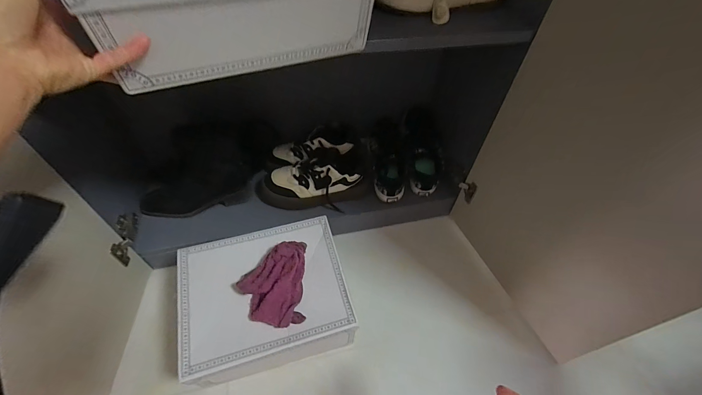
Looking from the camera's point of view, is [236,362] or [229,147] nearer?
[236,362]

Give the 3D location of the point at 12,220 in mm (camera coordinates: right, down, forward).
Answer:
(-239, 16, 216)

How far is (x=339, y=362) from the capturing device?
604 mm

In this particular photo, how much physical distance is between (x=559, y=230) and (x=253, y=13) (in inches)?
24.52

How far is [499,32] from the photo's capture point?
1.613ft

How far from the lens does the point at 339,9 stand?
0.35 m

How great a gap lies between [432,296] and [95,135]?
0.78 meters

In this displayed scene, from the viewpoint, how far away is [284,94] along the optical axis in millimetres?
791

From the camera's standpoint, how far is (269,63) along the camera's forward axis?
1.223 ft

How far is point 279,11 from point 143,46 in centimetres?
13.7

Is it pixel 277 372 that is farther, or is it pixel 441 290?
pixel 441 290

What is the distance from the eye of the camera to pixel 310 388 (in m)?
0.58

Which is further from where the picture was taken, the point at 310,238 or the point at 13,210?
the point at 310,238

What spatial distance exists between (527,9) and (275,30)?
0.39 metres

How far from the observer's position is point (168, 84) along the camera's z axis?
1.112 feet

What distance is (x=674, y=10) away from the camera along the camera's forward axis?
1.629ft

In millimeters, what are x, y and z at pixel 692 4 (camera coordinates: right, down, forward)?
(529, -299, 475)

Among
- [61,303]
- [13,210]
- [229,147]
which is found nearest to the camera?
[13,210]

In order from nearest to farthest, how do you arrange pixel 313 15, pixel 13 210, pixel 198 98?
pixel 13 210
pixel 313 15
pixel 198 98

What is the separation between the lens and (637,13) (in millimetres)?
544

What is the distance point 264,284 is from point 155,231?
0.34m

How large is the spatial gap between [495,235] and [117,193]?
2.738 ft

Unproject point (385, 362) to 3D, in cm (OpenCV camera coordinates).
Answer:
(7.4, 34.6, 64.4)
